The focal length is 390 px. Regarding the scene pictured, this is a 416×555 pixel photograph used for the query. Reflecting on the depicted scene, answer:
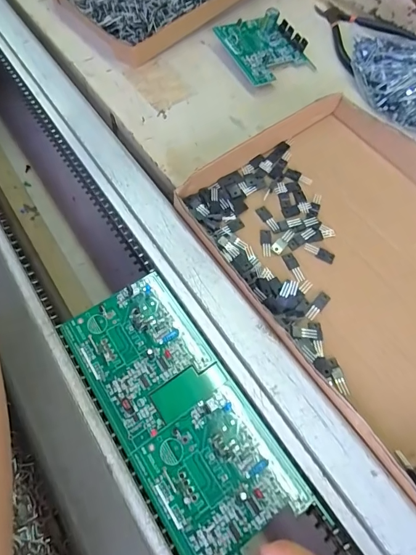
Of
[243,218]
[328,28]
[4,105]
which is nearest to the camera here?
[243,218]

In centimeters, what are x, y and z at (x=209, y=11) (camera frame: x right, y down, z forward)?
(0.2, -36.1, 48.8)

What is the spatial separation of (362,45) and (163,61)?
24.7 centimetres

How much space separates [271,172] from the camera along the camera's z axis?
16.10 inches

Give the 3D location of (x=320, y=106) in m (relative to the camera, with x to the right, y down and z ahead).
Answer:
(0.121, -0.188, 0.419)

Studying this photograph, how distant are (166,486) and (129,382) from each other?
73 mm

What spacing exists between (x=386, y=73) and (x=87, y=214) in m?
0.404

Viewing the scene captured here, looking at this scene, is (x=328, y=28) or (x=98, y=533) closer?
(x=98, y=533)

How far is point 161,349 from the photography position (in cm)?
32.9

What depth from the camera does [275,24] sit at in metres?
0.491

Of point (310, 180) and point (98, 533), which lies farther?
point (310, 180)

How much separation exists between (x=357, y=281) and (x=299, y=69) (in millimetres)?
294

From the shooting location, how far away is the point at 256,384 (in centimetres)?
32.2

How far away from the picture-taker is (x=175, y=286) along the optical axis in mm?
348

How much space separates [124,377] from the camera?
315 mm

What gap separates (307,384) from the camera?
1.062 ft

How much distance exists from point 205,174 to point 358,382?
8.79 inches

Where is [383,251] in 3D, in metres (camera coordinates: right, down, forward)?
(0.161, -0.028, 0.388)

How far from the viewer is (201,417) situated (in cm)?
31.3

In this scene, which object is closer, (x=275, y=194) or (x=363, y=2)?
(x=275, y=194)

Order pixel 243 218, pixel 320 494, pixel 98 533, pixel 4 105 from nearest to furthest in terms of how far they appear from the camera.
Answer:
pixel 98 533 < pixel 320 494 < pixel 243 218 < pixel 4 105

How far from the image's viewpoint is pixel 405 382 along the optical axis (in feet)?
1.150

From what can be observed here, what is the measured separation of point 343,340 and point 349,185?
0.512 ft
